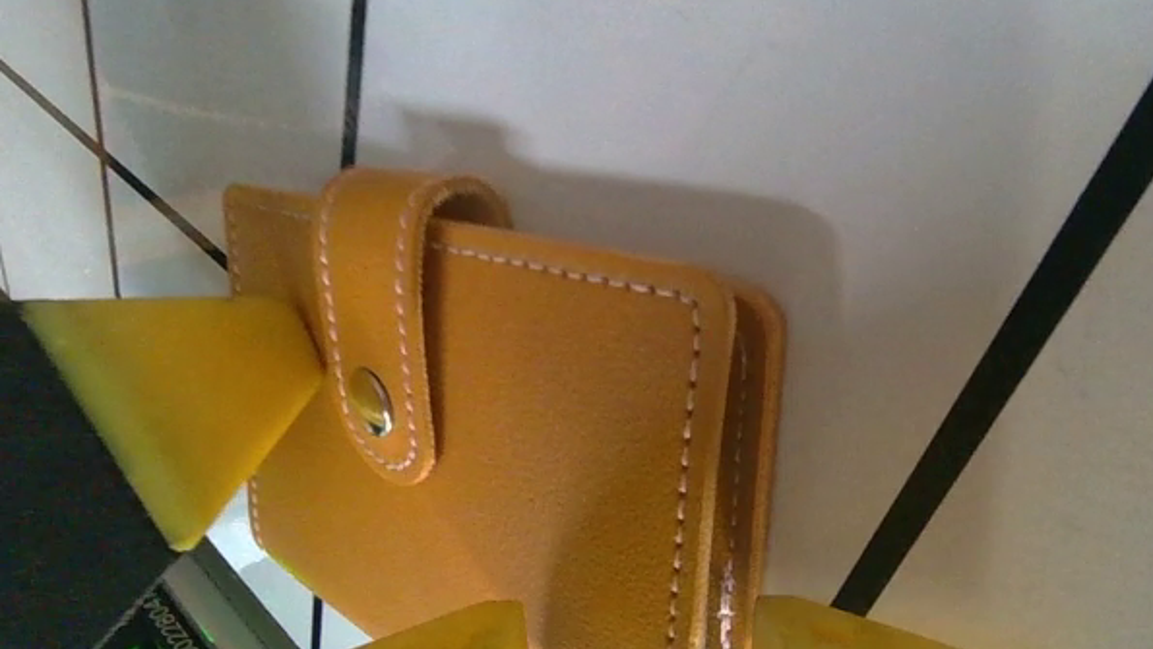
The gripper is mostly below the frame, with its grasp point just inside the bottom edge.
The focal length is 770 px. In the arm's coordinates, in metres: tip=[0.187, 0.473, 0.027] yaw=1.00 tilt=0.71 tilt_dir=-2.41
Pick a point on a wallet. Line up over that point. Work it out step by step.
Wallet: pixel (564, 444)
Spot straight below the gripper: (636, 637)
Error right in the image ≈ -0.009 m
Error up in the image ≈ 0.024 m
Image right, in the arm's axes = (cos(yaw), sin(yaw)) = (cos(1.00), sin(1.00)) = (0.540, 0.841)
Image up, in the arm's axes = (-sin(yaw), cos(yaw)) = (-0.841, 0.540)
Move = error right * image right + error up * image up = -0.009 * (0.540, 0.841) + 0.024 * (-0.841, 0.540) = (-0.025, 0.005) m
New position = tip + move = (0.187, 0.473) + (-0.025, 0.005) = (0.162, 0.478) m
Distance to move = sqrt((-0.025)^2 + 0.005^2) = 0.025 m
Lined up already (within 0.02 m)? 0.025 >= 0.02, so no
